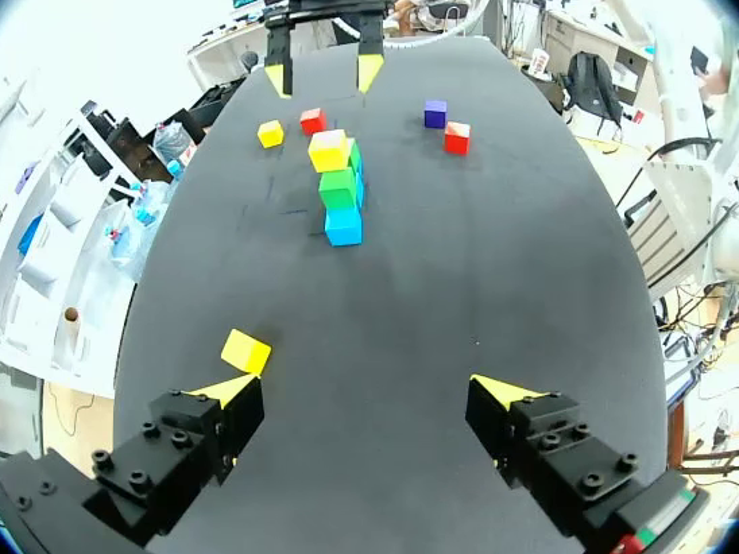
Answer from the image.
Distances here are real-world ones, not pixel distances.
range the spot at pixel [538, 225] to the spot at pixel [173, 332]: 0.438 m
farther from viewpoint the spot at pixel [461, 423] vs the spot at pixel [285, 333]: the spot at pixel [285, 333]
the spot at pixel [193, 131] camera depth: 1.675 m
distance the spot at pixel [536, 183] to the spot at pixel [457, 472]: 0.321 m
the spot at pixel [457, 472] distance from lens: 0.181 m
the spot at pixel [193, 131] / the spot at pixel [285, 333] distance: 2.244 m
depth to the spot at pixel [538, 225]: 0.266 m
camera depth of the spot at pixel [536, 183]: 0.291 m
